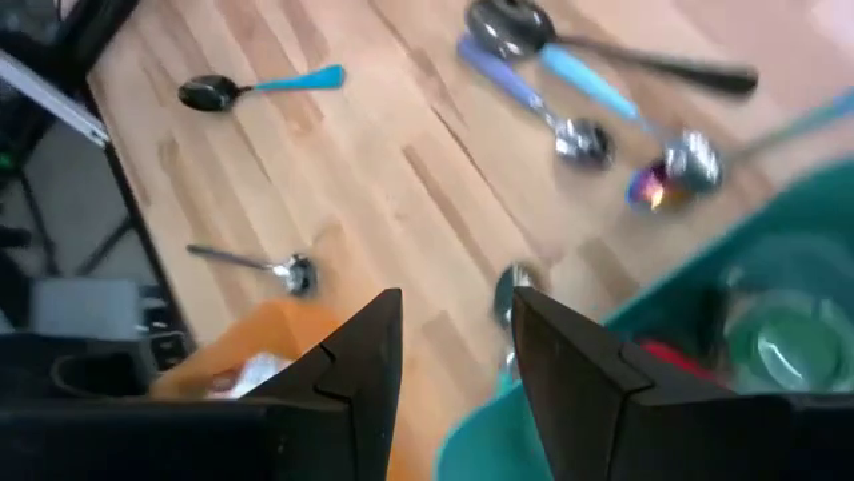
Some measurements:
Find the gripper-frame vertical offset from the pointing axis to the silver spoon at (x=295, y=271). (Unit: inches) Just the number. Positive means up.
-4.6
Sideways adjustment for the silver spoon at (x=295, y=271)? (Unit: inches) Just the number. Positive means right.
-5.2
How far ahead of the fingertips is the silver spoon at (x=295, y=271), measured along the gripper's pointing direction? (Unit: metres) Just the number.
0.272
